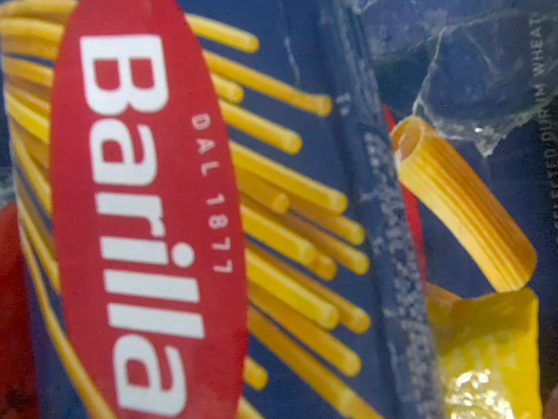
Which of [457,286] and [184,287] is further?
[457,286]

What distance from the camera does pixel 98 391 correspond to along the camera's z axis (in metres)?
0.064

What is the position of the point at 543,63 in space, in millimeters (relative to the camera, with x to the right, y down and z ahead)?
(82, -41, 144)

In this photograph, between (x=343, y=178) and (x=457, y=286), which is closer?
(x=343, y=178)

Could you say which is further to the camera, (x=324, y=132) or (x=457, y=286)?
(x=457, y=286)

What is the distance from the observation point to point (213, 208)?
69 mm

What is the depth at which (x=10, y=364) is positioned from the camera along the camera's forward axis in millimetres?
85

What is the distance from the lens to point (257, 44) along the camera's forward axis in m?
0.072

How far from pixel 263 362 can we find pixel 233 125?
3.4 cm

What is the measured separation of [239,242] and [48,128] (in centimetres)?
3.8

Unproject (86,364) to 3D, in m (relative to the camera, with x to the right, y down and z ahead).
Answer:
(-0.029, 0.022, 0.065)

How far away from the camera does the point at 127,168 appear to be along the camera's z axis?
2.82 inches

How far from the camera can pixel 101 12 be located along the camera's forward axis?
3.06 inches

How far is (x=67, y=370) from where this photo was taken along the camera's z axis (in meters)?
0.067

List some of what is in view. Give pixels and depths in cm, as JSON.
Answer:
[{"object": "wide box", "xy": [507, 77], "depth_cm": 14.3}, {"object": "long spaghetti box", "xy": [201, 216], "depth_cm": 6.8}]

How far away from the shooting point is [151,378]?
0.063 metres

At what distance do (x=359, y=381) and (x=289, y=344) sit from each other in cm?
1.1
